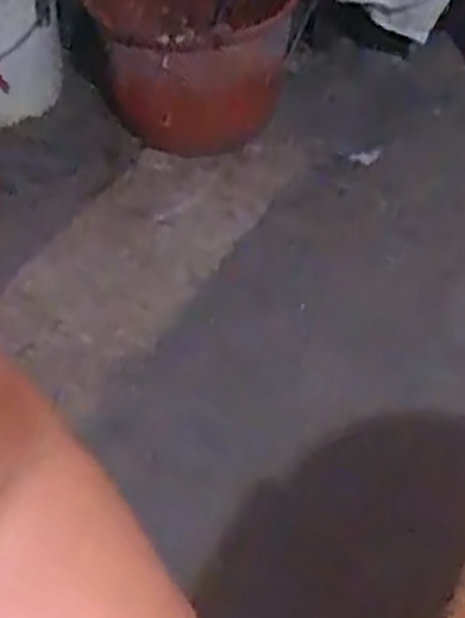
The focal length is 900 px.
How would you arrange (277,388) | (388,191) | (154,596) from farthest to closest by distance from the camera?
(388,191), (277,388), (154,596)

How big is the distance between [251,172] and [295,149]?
78 millimetres

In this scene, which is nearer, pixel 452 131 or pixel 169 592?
pixel 169 592

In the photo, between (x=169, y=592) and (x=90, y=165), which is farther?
(x=90, y=165)

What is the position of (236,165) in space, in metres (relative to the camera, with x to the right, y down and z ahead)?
(0.005, -0.229, 1.442)

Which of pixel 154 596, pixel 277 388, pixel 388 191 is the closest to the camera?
pixel 154 596

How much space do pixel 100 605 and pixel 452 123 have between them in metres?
1.271

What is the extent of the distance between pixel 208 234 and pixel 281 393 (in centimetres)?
32.5

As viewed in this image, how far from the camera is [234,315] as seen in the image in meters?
1.225

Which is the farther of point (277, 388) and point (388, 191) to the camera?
point (388, 191)

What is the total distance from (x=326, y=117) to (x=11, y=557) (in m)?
1.275

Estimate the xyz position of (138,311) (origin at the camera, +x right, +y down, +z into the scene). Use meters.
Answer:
(-0.133, 0.004, 1.268)

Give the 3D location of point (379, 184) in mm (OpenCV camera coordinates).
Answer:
(227, -192, 1400)

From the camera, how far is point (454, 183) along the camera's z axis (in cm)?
139.1

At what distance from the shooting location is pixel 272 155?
142.2 centimetres

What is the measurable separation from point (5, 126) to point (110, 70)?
197 mm

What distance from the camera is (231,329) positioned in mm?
1214

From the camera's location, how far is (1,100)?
1414 mm

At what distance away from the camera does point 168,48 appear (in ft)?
4.505

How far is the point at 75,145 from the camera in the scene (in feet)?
4.905

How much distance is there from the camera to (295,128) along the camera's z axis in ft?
4.821

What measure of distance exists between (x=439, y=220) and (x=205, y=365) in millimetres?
436

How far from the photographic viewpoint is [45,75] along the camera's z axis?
1471mm
